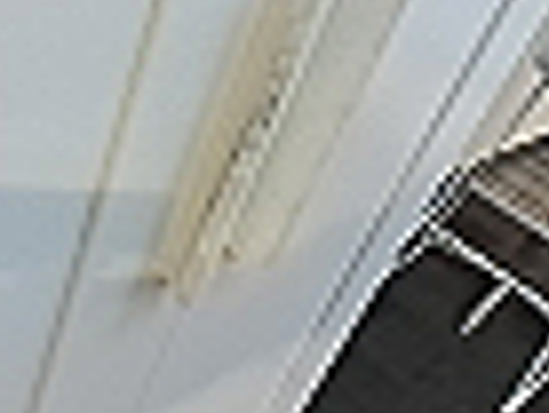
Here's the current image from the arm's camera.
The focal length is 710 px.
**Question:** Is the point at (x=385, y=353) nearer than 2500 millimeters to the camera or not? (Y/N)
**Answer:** Y

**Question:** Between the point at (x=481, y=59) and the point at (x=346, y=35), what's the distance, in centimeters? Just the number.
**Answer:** 28.6

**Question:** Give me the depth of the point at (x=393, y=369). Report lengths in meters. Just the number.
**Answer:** 1.958

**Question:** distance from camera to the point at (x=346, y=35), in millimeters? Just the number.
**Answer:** 388

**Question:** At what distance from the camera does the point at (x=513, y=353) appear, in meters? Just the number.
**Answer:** 2.221

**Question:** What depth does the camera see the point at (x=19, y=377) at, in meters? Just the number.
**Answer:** 0.414

